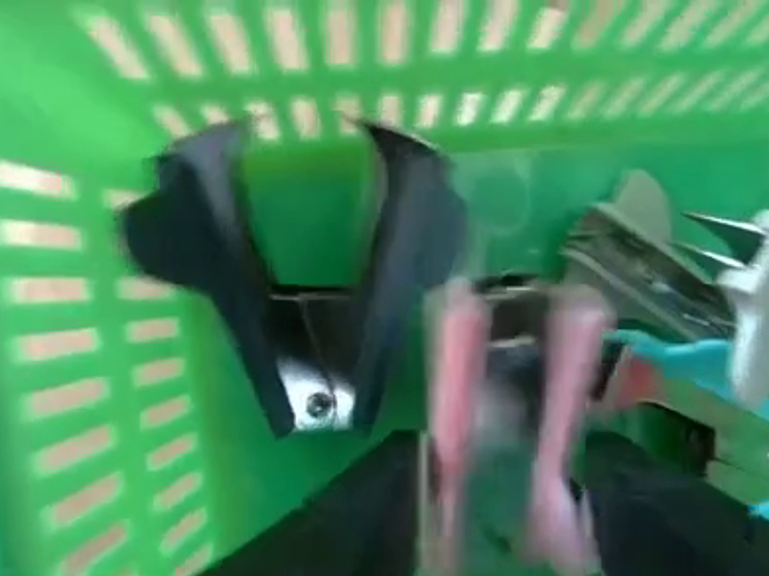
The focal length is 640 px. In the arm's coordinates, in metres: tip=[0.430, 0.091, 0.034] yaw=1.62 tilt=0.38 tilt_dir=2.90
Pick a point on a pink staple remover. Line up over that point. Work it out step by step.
Pink staple remover: at (501, 427)
Spot straight below the gripper: (507, 472)
Offset right in the picture ≈ -0.002 m
Offset up in the picture ≈ 0.008 m
Picture right, in the arm's axes = (cos(yaw), sin(yaw)) = (cos(1.62), sin(1.62)) = (-0.049, 0.999)
Picture up, in the arm's axes = (-sin(yaw), cos(yaw)) = (-0.999, -0.049)
Move = offset right · picture right + offset up · picture up = -0.002 · (-0.049, 0.999) + 0.008 · (-0.999, -0.049) = (-0.008, -0.002) m
Target = tip + move = (0.430, 0.091) + (-0.008, -0.002) = (0.422, 0.089) m
Distance to move = √((-0.008)² + (-0.002)²) = 0.008 m
Lined up already (within 0.02 m)? 0.008 < 0.02, so yes
